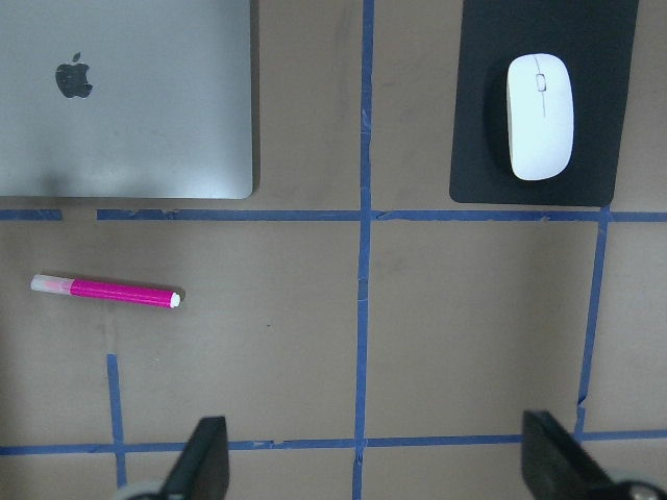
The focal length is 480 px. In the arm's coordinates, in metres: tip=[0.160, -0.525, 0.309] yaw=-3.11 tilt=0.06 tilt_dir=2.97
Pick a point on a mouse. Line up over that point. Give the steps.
Mouse: pixel (540, 109)
Where the gripper would land: (329, 269)
Error right in the image ≈ 0.190 m
Error up in the image ≈ 0.144 m
Image right, in the arm's axes = (cos(yaw), sin(yaw)) = (cos(-3.11), sin(-3.11)) = (-1.000, -0.032)
Image up, in the arm's axes = (-sin(yaw), cos(yaw)) = (0.032, -1.000)
Move = error right * image right + error up * image up = 0.190 * (-1.000, -0.032) + 0.144 * (0.032, -1.000) = (-0.185, -0.150) m
Target = tip + move = (0.160, -0.525) + (-0.185, -0.150) = (-0.025, -0.675) m
Length of the move = sqrt((-0.185)^2 + (-0.150)^2) = 0.238 m
Lined up already (within 0.02 m)? 0.238 >= 0.02, so no
